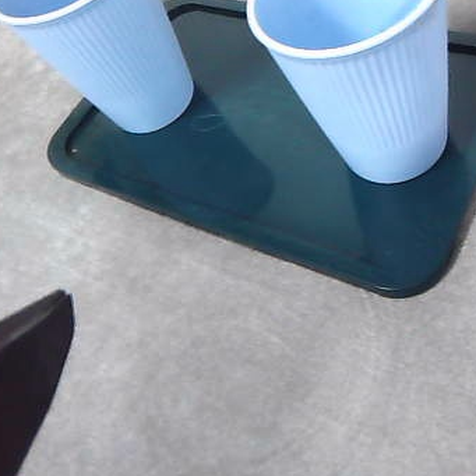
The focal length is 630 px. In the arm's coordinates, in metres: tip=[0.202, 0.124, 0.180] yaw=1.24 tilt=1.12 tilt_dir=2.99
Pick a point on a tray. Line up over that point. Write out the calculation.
Tray: pixel (244, 169)
Where the gripper would land: below the picture
Gap right in the picture ≈ -0.083 m
Gap up in the picture ≈ 0.164 m
Picture right, in the arm's axes = (cos(yaw), sin(yaw)) = (cos(1.24), sin(1.24)) = (0.325, 0.946)
Picture up, in the arm's axes = (-sin(yaw), cos(yaw)) = (-0.946, 0.325)
Move = gap right × picture right + gap up × picture up = -0.083 × (0.325, 0.946) + 0.164 × (-0.946, 0.325) = (-0.182, -0.025) m
New position = tip + move = (0.202, 0.124) + (-0.182, -0.025) = (0.020, 0.099) m
Length of the move = √((-0.182)² + (-0.025)²) = 0.184 m
Lined up before moving (within 0.02 m)? 0.184 ≥ 0.02, so no
